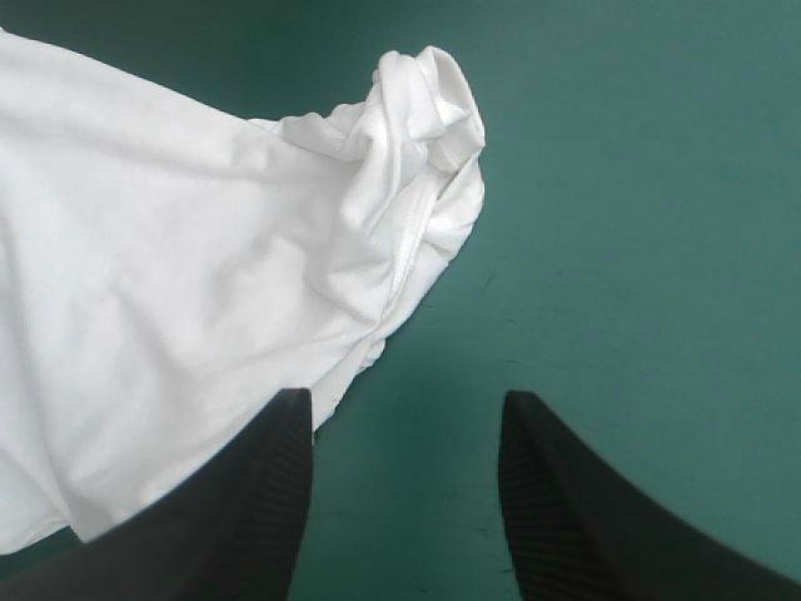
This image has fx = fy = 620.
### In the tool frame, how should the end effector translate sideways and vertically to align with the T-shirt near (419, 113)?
right: 0.009 meters / up: 0.037 meters

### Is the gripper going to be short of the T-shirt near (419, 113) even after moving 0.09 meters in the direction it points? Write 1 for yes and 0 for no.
1

